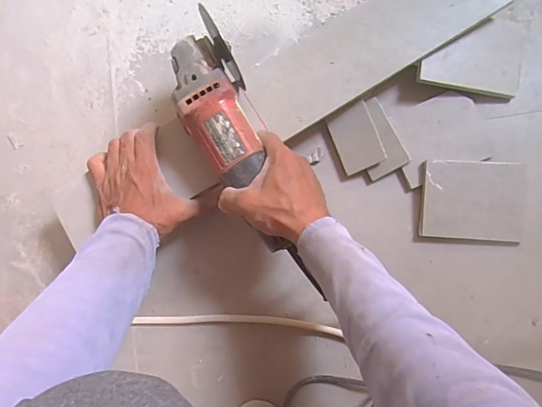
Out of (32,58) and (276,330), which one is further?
(32,58)

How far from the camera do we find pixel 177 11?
563 mm

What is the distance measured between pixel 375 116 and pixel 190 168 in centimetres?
23.7

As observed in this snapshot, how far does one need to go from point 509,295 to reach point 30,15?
75.7 centimetres

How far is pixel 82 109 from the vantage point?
1.860ft

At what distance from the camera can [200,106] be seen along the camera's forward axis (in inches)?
16.08

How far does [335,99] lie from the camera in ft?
1.541

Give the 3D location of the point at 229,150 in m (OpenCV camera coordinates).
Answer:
(-0.043, -0.054, 0.410)

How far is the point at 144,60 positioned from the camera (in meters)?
0.564

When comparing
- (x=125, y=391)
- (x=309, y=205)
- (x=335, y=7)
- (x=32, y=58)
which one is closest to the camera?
(x=125, y=391)

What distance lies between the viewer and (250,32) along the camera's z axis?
0.550m

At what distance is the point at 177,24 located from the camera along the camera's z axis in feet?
1.833

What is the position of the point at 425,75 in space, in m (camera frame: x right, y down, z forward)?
(0.183, -0.151, 0.472)

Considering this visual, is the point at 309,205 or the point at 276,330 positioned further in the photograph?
the point at 276,330

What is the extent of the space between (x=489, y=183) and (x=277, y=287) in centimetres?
28.2

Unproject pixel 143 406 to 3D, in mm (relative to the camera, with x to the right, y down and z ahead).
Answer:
(-61, 97, 192)

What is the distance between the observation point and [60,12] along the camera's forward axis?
1.924 ft

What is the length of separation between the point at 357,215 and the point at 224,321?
0.712 ft

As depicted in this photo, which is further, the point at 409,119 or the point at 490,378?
the point at 409,119

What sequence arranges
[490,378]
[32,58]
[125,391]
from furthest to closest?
[32,58], [490,378], [125,391]

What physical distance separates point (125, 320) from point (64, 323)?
9.8cm

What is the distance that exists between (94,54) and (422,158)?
0.472 meters

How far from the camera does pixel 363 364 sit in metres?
0.310
